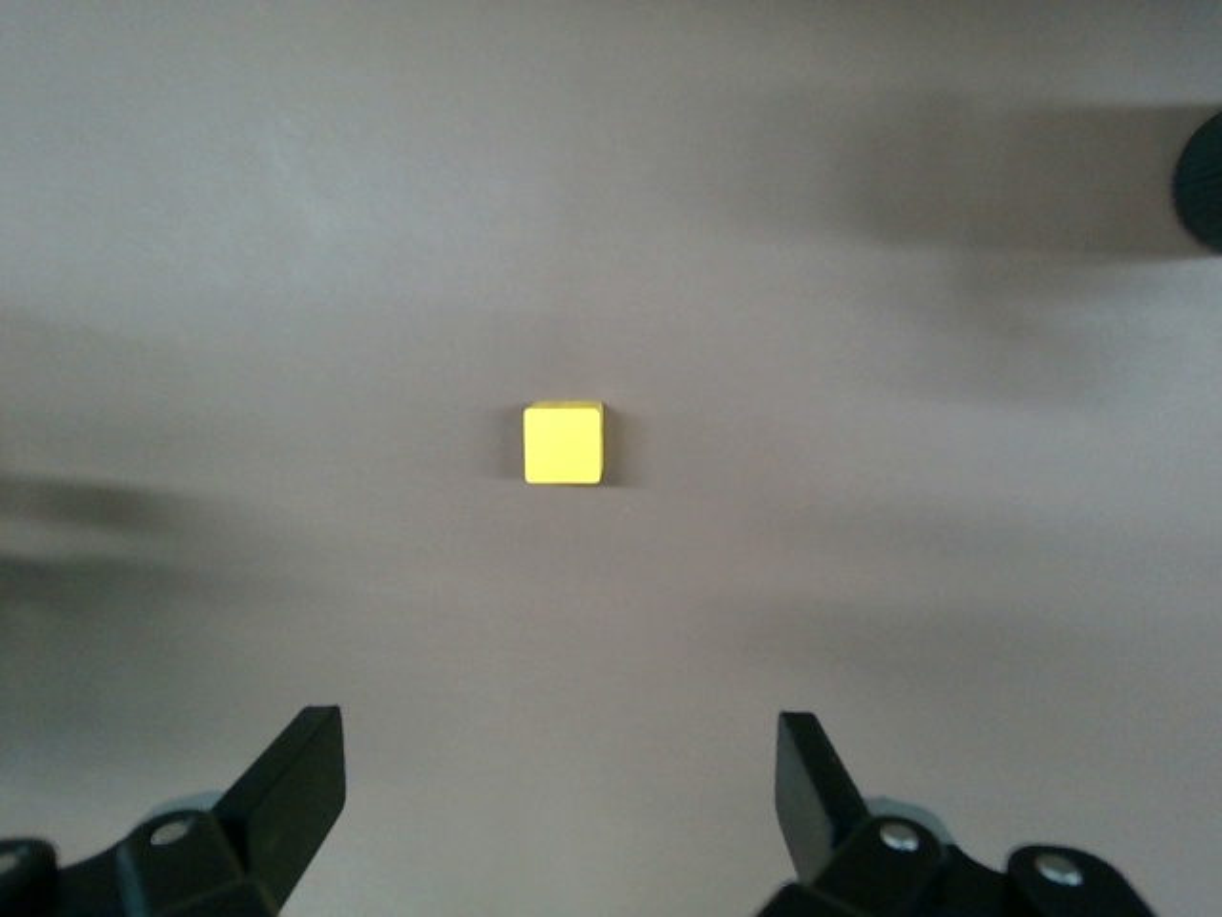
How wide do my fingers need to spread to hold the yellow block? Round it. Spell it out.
Five centimetres
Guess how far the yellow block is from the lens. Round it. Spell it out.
Forty-eight centimetres
